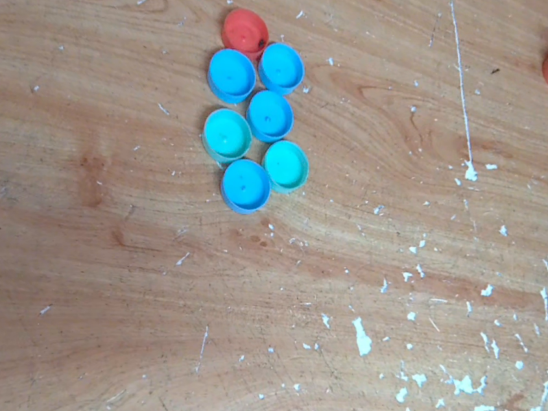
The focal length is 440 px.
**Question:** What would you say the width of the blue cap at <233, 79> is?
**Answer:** 2.7 centimeters

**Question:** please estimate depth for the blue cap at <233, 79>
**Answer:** 24.5 centimeters

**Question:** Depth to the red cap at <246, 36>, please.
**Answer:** 25.4 centimeters

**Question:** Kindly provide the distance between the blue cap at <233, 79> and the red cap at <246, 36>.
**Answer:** 2.9 centimeters

